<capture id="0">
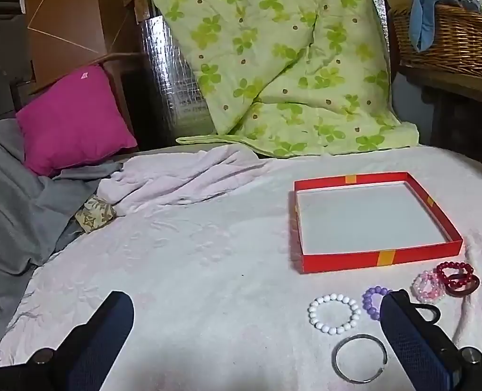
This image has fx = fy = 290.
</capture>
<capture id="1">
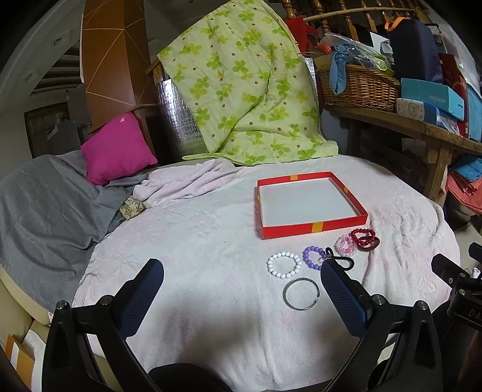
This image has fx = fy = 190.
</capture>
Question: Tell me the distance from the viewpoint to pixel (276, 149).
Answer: Roughly 926 mm

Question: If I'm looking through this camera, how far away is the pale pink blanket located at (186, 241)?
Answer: Roughly 455 mm

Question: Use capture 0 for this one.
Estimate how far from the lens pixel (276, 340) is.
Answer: Roughly 317 mm

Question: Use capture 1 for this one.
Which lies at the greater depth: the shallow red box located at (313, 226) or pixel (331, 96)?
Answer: Pixel (331, 96)

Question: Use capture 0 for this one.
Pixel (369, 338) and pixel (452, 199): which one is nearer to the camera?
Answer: Pixel (369, 338)

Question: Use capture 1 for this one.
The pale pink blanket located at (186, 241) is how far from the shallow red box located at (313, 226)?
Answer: Roughly 309 mm

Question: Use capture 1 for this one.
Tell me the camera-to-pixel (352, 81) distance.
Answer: Roughly 583 mm

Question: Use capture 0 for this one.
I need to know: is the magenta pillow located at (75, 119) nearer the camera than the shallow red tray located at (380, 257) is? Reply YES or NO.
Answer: NO

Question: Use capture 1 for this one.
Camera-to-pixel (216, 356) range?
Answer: Roughly 214 mm

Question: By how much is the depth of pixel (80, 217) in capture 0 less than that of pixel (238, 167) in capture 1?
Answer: 213 mm

